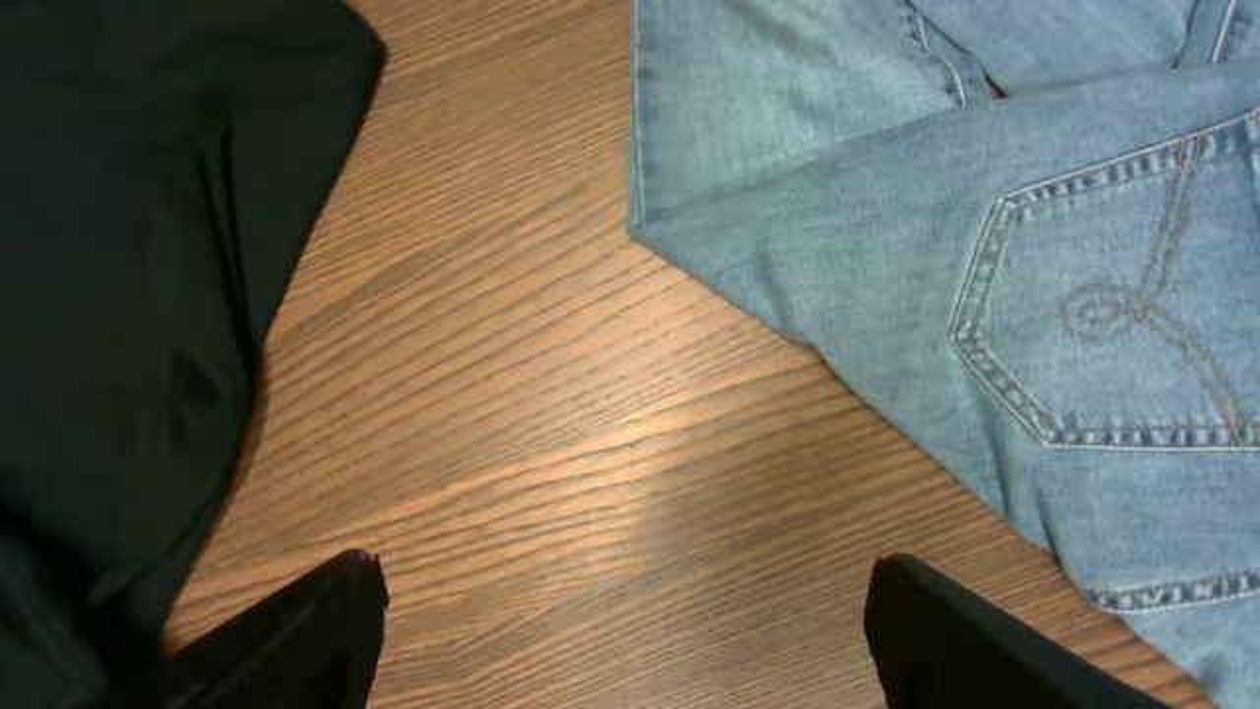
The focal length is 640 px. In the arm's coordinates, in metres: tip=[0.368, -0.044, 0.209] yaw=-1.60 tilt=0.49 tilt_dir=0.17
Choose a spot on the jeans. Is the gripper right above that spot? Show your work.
Jeans: pixel (985, 197)
Spot straight below the gripper: (675, 448)
Error right in the image ≈ 0.136 m
Error up in the image ≈ 0.112 m
Image right, in the arm's axes = (cos(yaw), sin(yaw)) = (cos(-1.60), sin(-1.60)) = (-0.029, -1.000)
Image up, in the arm's axes = (-sin(yaw), cos(yaw)) = (1.000, -0.029)
Move = error right × image right + error up × image up = 0.136 × (-0.029, -1.000) + 0.112 × (1.000, -0.029) = (0.108, -0.139) m
New position = tip + move = (0.368, -0.044) + (0.108, -0.139) = (0.476, -0.183) m
Length of the move = √(0.108² + (-0.139)²) = 0.176 m
Lined up (within 0.02 m)? 0.176 ≥ 0.02, so no
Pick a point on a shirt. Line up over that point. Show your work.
Shirt: pixel (119, 237)
Spot straight below the gripper: (675, 448)
Error right in the image ≈ -0.314 m
Error up in the image ≈ 0.113 m
Image right, in the arm's axes = (cos(yaw), sin(yaw)) = (cos(-1.60), sin(-1.60)) = (-0.029, -1.000)
Image up, in the arm's axes = (-sin(yaw), cos(yaw)) = (1.000, -0.029)
Move = error right × image right + error up × image up = -0.314 × (-0.029, -1.000) + 0.113 × (1.000, -0.029) = (0.122, 0.311) m
New position = tip + move = (0.368, -0.044) + (0.122, 0.311) = (0.490, 0.267) m
Length of the move = √(0.122² + 0.311²) = 0.334 m
Lined up before the move (within 0.02 m)? 0.334 ≥ 0.02, so no
